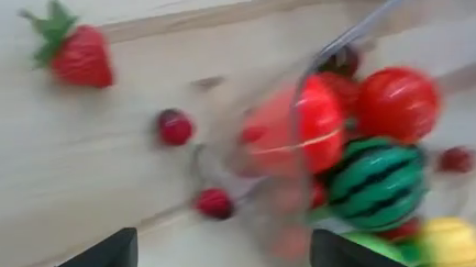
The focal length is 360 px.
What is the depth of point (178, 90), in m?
0.225
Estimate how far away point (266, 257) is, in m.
0.247
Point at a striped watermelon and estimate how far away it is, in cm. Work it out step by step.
Pixel: (377, 188)
Endpoints: (327, 184), (424, 184)
Apparent span = 424 − 327 = 97 px
True span ≈ 5.8 cm
Distance = focal length × true span ÷ apparent span = 360 × 5.8 ÷ 97 = 21.5 cm
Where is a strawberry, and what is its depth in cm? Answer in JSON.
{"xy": [74, 53], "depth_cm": 17.6}
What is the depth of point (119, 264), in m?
0.086
